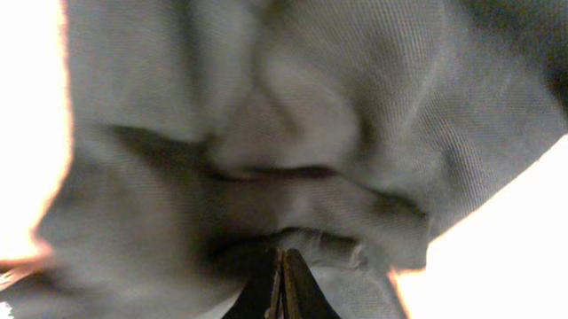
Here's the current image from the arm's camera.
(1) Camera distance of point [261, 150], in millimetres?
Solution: 112
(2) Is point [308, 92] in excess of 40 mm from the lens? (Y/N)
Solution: Y
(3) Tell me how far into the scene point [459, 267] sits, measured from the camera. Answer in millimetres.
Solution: 128
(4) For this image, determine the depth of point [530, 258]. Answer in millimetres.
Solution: 121
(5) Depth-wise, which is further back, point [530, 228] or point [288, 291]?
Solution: point [530, 228]
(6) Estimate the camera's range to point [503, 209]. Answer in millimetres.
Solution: 116
